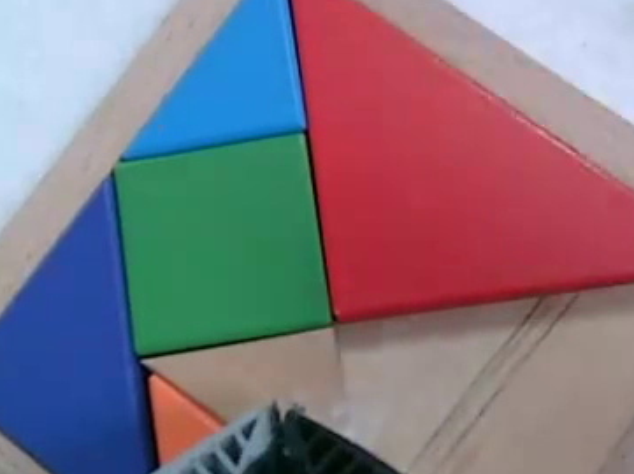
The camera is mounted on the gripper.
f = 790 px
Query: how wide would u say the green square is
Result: About 3.5 cm.
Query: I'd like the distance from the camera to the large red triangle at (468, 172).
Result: About 14.0 cm.
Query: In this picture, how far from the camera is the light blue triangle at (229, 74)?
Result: About 14.4 cm.
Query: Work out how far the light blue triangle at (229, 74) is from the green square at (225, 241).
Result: About 3.1 cm.
